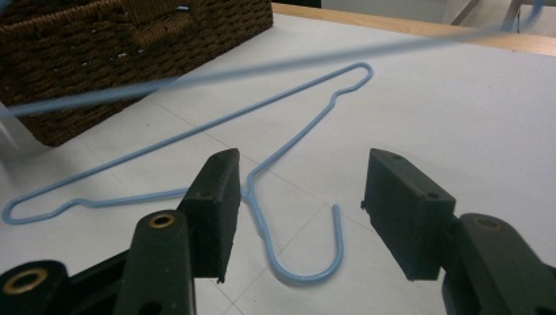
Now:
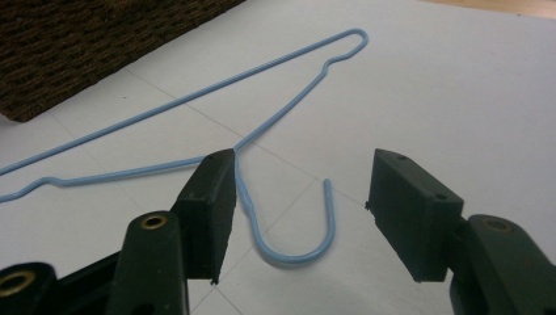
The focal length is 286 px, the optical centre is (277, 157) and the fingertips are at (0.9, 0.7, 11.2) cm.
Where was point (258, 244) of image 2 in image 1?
[272, 263]
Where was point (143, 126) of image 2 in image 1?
[165, 152]
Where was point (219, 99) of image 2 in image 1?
[235, 127]
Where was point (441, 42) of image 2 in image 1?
[441, 75]
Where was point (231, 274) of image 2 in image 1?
[248, 292]
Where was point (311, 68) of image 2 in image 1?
[320, 99]
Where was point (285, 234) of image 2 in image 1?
[297, 255]
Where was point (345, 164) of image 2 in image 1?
[353, 191]
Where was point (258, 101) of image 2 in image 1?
[272, 130]
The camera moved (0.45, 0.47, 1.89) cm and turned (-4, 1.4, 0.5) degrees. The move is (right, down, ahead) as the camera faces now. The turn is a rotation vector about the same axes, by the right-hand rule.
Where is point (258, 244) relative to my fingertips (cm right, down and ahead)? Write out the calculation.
Same point in image 1: (272, 263)
Lens distortion: small
With the camera's turn undone = (272, 263) rotated by (4, -1.4, -0.5) degrees = (266, 241)
Disparity in x = 266 - 258 = 8 px, too small to triangulate
Depth: about 16.9 cm
Right of the camera = (x - centre x) * depth / focal length = (258 - 277) * 16.9 / 286 = -1.1 cm
Down from the camera = (y - centre y) * depth / focal length = (244 - 157) * 16.9 / 286 = 5.1 cm
From the fingertips = (right, down, depth) - fingertips = (-1.1, 5.1, 16.9) - (0.9, 0.7, 11.2) = (-2.0, 4.4, 5.7) cm
Between the fingers? no
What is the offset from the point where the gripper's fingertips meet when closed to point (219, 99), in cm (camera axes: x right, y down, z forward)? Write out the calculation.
Same point in image 1: (235, 127)
Lens distortion: small
With the camera's turn undone = (235, 127) rotated by (4, -1.4, -0.5) degrees = (227, 107)
Disparity in x = 227 - 219 = 8 px, too small to triangulate
Depth: about 27.2 cm
Right of the camera = (x - centre x) * depth / focal length = (219 - 277) * 27.2 / 286 = -5.5 cm
Down from the camera = (y - centre y) * depth / focal length = (99 - 157) * 27.2 / 286 = -5.5 cm
From the fingertips = (right, down, depth) - fingertips = (-5.5, -5.5, 27.2) - (0.9, 0.7, 11.2) = (-6.4, -6.2, 16.0) cm
Between the fingers? no
